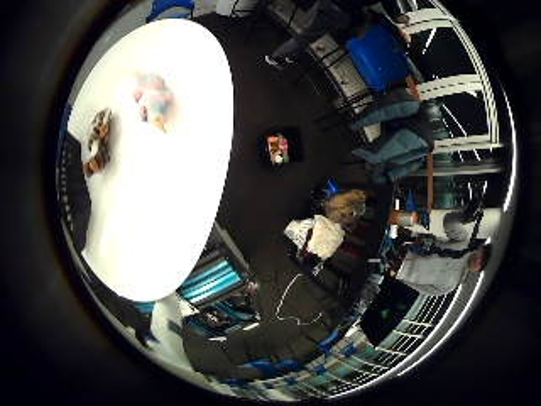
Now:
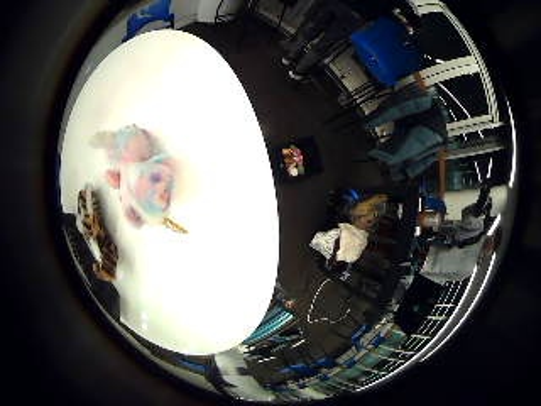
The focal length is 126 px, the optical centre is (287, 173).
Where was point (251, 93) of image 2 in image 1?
[250, 83]
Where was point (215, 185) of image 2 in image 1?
[193, 116]
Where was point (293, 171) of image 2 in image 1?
[277, 158]
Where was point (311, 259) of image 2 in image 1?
[285, 248]
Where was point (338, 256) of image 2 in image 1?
[310, 247]
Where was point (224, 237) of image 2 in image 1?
[187, 152]
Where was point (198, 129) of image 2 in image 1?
[193, 84]
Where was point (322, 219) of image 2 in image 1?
[298, 208]
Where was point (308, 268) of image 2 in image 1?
[281, 258]
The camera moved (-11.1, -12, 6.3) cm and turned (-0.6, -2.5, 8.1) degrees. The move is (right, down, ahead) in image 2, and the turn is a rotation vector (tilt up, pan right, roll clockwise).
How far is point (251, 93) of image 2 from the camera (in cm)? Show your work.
In image 1: (250, 83)
Lens distortion: too large to triangulate
Depth by eye ≈ 103.5 cm
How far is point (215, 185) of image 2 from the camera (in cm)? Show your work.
In image 1: (193, 116)
Lens distortion: too large to triangulate
Depth by eye ≈ 17.8 cm
